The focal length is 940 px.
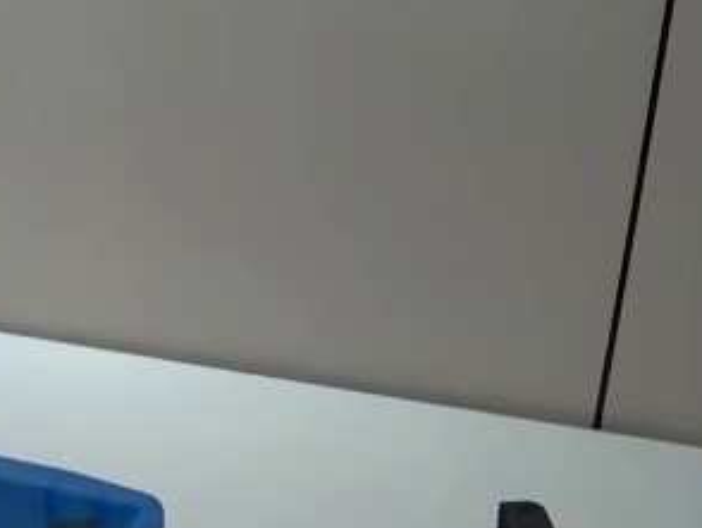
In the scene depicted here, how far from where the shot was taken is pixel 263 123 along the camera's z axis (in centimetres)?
55.5

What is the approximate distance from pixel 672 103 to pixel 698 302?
0.373 feet

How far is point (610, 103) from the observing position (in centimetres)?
51.1

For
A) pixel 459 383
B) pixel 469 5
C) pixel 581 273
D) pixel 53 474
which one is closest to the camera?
pixel 53 474

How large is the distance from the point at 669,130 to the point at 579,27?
2.83 inches

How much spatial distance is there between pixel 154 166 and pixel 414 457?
237 mm

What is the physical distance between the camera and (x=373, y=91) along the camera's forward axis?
535mm

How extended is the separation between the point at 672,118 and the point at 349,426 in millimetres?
245

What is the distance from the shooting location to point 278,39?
536 mm

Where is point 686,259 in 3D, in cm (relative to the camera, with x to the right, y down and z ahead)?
(18.3, -0.2, 53.2)

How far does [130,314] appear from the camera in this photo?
0.624 m

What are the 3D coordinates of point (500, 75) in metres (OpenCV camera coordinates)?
(0.079, -0.101, 0.517)

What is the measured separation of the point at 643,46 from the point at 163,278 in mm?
316

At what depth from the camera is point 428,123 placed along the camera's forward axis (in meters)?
0.536

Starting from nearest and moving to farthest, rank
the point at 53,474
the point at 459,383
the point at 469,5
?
the point at 53,474 < the point at 469,5 < the point at 459,383

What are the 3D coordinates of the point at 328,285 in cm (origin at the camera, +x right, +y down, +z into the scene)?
(-1.5, 1.4, 58.5)

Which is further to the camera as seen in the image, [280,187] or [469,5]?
[280,187]

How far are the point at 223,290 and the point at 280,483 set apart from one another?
149 mm

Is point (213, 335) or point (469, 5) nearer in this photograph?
point (469, 5)

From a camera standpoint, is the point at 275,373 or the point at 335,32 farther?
the point at 275,373

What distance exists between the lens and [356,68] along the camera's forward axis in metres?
0.533

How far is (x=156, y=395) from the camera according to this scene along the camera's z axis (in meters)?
0.575

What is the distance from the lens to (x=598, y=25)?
0.497 m
